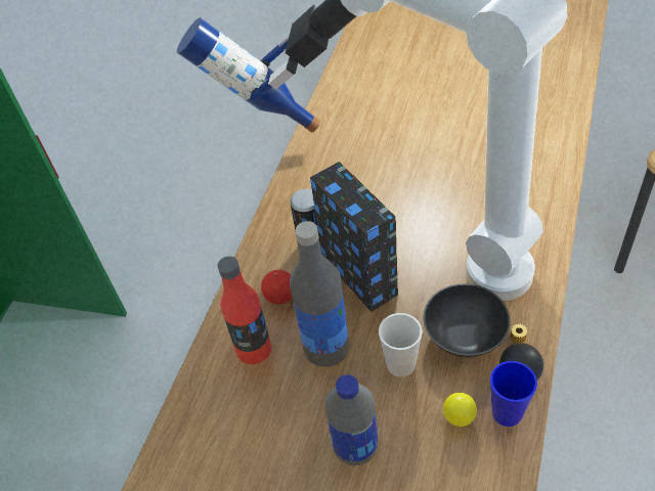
Measure the straight-line distance from the cup seen at (400, 337) to the bottle seen at (239, 72). (Unit: metres) 0.56m
Of the ball seen at (460, 409) and the bottle seen at (239, 72), which sits deeper in the scene? The bottle
Range to the cup seen at (400, 337) in metres? 1.22m
In this picture, how far from the camera is the point at (444, 288) in metres? 1.27m
